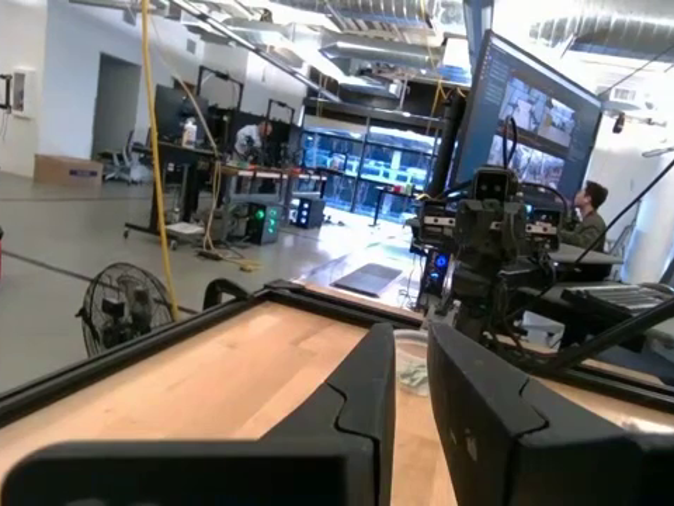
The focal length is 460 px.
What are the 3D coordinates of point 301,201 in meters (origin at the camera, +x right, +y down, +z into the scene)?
(-0.436, -0.636, 5.710)

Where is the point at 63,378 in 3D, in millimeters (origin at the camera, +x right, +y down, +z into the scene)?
(-255, 118, 437)

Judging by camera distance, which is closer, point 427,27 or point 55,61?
point 427,27

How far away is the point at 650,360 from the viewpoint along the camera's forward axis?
3.610 feet

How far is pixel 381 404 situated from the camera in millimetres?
68

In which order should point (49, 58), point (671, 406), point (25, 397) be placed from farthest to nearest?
point (49, 58) > point (671, 406) > point (25, 397)

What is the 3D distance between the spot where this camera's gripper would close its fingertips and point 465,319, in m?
0.68

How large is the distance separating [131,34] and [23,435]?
6.72 m

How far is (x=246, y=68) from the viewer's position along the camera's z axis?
5608 mm

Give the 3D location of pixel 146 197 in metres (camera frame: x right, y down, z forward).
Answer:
(-2.389, -0.698, 5.878)

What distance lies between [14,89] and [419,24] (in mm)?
4614

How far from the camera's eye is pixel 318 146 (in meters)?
5.82

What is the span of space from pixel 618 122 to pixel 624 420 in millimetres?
5212

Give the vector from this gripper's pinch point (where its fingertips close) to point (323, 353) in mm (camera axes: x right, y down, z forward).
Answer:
(-35, 124, 547)

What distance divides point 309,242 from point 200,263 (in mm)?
1678

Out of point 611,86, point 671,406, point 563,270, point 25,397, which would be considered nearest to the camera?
point 25,397

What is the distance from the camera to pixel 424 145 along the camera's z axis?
17.925 ft

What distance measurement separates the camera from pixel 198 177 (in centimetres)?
485.5

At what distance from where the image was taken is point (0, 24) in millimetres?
5237

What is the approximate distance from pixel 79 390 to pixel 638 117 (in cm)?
574.2

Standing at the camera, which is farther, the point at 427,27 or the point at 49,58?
the point at 49,58

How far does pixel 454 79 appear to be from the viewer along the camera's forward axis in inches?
210.90

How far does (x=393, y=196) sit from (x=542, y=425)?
223.32 inches

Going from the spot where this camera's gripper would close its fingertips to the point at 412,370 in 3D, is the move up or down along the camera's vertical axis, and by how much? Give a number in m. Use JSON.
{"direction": "down", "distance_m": 0.140}

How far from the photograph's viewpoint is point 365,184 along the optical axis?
5.71 metres

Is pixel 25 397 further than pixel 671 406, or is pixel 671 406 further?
pixel 671 406

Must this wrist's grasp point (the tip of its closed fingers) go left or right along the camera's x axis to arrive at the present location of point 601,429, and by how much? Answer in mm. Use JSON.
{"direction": "right", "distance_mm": 18}
